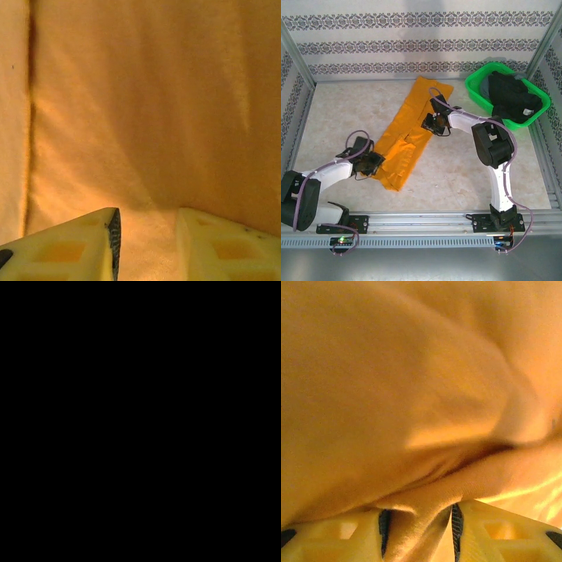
[INFO] the orange t-shirt at <168, 87> left/right from fingers (cm; use signs: + is right): +0.5
[INFO] forward reach from the fingertips to the orange t-shirt at <168, 87> (cm): 0.5
